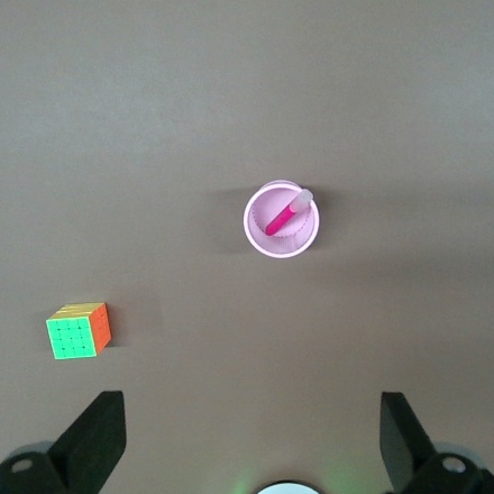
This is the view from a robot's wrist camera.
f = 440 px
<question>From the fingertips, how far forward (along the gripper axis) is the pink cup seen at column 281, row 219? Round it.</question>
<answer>approximately 16 in</answer>
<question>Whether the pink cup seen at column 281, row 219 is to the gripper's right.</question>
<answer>yes</answer>
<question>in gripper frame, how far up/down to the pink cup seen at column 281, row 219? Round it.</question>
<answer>up: 3 in</answer>
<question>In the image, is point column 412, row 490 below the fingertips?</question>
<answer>yes</answer>
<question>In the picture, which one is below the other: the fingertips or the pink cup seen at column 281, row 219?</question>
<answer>the fingertips</answer>
